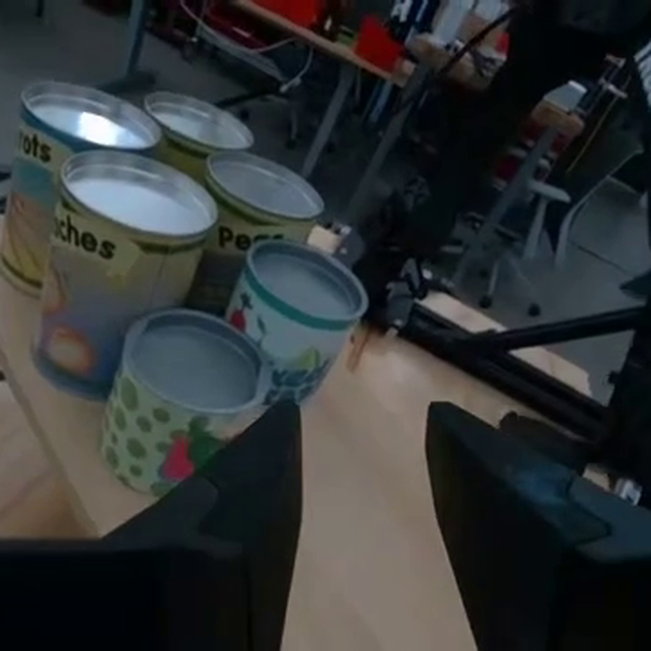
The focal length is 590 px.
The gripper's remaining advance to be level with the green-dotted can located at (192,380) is 127 millimetres.
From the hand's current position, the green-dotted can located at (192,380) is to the left.
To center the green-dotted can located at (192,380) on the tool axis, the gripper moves 63 millimetres left and 48 millimetres down.
